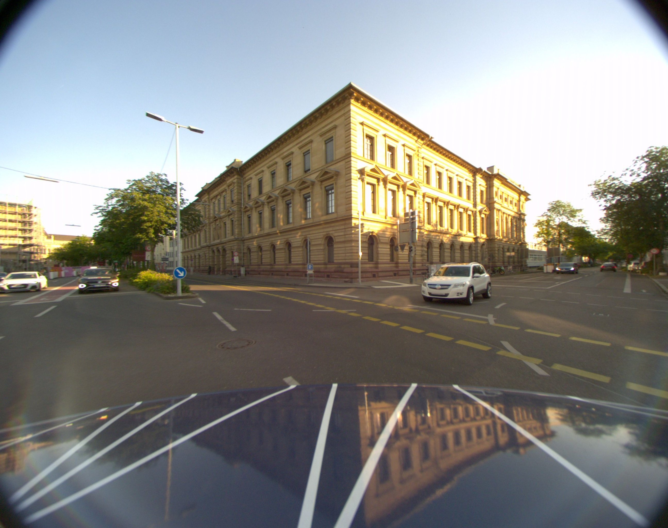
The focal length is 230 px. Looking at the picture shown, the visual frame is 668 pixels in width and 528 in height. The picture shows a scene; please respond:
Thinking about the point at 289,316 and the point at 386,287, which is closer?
the point at 289,316

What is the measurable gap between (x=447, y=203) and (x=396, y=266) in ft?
47.0

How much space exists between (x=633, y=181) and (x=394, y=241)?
30751 mm

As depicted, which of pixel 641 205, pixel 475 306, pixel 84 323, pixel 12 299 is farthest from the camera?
pixel 641 205

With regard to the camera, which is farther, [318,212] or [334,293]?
[318,212]

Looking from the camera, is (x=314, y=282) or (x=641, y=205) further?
(x=641, y=205)

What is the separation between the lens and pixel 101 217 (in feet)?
74.3

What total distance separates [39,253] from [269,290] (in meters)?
87.3

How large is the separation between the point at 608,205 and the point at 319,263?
35216 millimetres

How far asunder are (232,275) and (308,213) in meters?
18.5

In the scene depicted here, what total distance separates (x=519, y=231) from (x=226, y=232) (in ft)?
191

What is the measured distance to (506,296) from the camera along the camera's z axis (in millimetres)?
11573

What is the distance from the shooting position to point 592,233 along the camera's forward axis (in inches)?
1799

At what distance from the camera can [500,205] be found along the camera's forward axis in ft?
132

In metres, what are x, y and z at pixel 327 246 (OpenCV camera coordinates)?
(-0.74, -1.94, 22.96)

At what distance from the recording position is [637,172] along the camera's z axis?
25.0 meters

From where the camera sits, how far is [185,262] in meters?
63.2

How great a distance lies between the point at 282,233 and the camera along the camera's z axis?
91.6 ft

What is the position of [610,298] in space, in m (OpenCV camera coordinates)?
(12.94, 1.52, 11.04)

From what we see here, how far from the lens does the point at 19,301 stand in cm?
1250

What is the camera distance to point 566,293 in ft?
41.9

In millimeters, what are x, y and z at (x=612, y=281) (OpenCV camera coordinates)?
(22749, 1237, 19270)

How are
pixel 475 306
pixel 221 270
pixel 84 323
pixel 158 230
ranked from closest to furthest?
pixel 84 323
pixel 475 306
pixel 158 230
pixel 221 270
